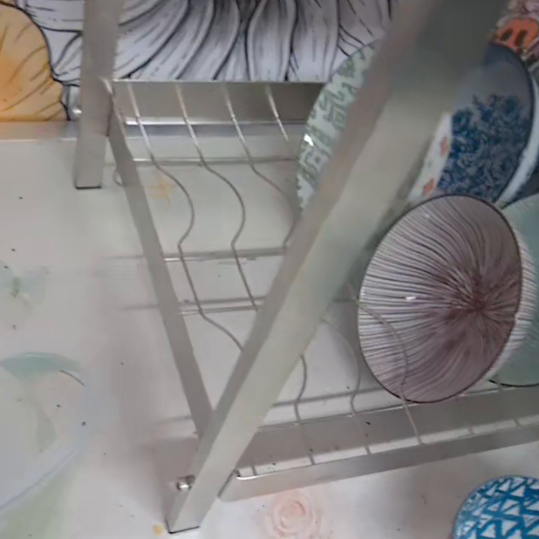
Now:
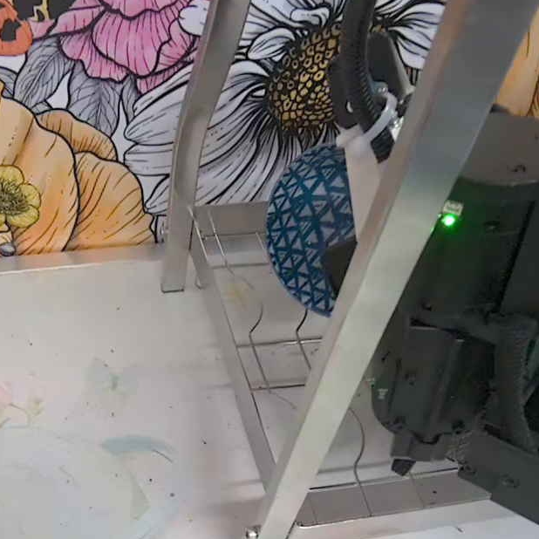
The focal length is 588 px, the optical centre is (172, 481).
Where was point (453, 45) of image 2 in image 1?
moved
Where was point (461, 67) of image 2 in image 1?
moved
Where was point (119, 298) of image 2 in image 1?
[22, 185]
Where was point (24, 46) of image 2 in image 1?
out of view
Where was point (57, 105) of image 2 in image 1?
out of view
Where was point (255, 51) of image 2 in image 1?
out of view
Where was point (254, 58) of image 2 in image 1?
out of view
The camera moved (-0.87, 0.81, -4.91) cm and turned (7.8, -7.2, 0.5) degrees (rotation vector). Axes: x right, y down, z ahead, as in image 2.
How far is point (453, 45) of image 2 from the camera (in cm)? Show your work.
Same point in image 1: it moved, so can't triangulate
Depth ≈ 14.7 cm
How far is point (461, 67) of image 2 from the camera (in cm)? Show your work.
Same point in image 1: it moved, so can't triangulate
Depth ≈ 14.9 cm
